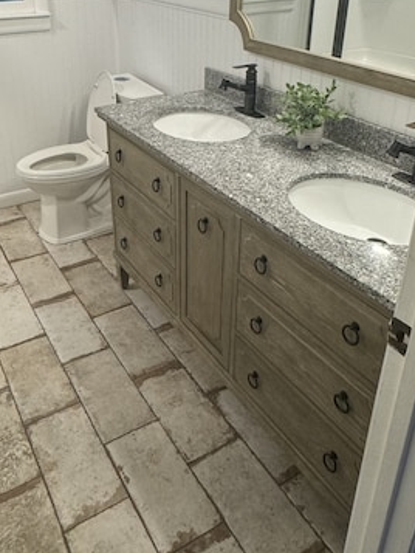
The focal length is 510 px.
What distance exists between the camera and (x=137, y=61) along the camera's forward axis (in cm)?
276

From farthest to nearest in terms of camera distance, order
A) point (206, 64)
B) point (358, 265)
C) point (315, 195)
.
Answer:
point (206, 64) > point (315, 195) > point (358, 265)

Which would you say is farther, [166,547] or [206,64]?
[206,64]

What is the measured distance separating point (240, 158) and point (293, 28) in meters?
0.58

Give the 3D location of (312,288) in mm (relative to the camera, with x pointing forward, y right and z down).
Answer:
(1315, 255, 12)

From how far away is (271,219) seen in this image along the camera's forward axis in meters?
1.32

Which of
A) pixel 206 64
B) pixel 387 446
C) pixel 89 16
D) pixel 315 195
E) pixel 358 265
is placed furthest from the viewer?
pixel 89 16

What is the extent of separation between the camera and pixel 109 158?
83.8 inches

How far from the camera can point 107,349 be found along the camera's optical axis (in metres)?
2.16

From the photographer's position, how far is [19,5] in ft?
8.38

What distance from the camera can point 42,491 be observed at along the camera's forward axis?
66.6 inches

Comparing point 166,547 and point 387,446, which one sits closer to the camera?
point 387,446

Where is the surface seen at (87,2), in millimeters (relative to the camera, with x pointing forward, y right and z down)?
(2707, -701, -1605)

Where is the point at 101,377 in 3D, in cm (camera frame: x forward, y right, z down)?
(204, -41, 35)

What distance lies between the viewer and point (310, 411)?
4.88ft

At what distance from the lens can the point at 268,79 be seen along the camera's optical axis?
196 cm

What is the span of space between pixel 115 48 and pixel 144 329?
1759mm

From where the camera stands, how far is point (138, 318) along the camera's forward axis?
7.60ft

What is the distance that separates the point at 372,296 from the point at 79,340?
141 centimetres

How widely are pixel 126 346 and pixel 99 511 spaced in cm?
66

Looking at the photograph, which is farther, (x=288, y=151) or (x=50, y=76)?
(x=50, y=76)

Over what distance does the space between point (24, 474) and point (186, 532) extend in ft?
1.75

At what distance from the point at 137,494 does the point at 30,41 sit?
231 centimetres
